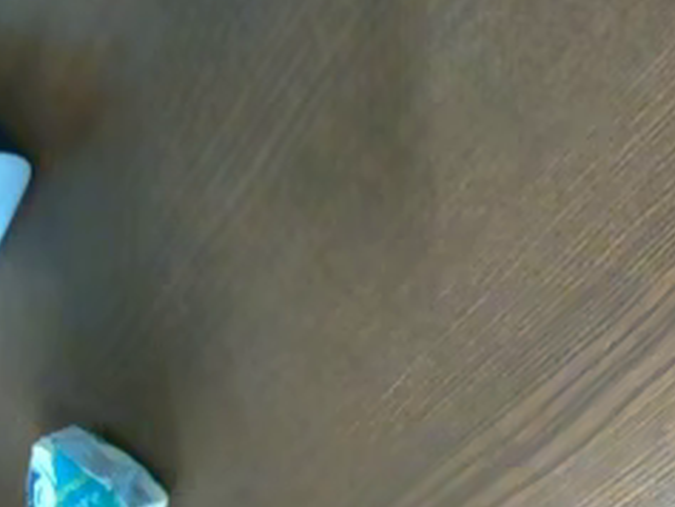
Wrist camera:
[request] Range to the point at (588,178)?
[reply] About 321 mm.
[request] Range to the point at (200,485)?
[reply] About 478 mm.
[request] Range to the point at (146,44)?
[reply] About 431 mm.
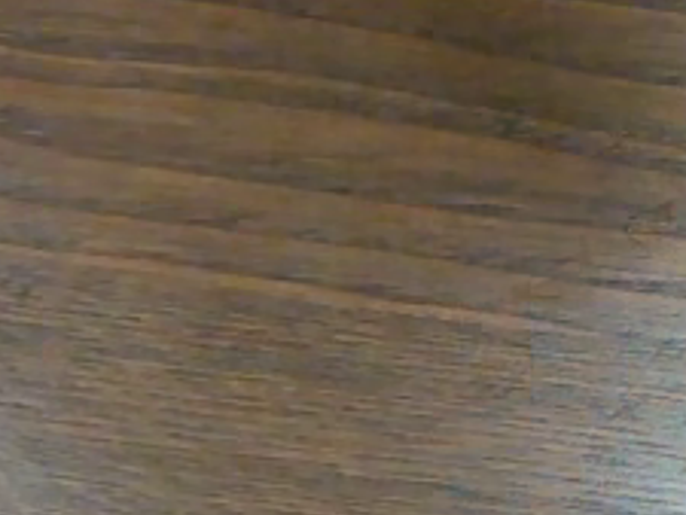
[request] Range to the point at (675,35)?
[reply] About 108 mm.
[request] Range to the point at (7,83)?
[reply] About 119 mm.
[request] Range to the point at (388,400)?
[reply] About 128 mm.
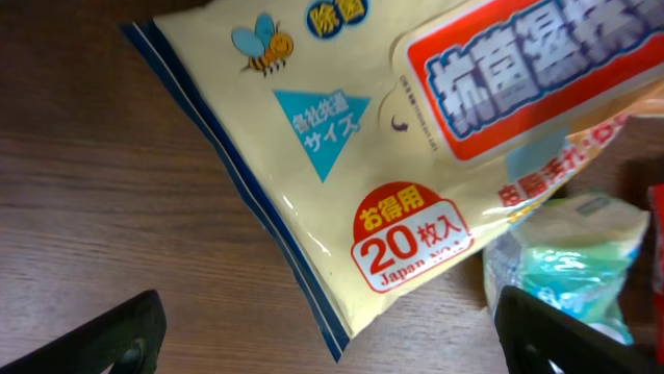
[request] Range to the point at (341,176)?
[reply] About 121 mm.
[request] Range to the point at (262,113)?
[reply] About 115 mm.
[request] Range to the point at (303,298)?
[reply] About 161 mm.
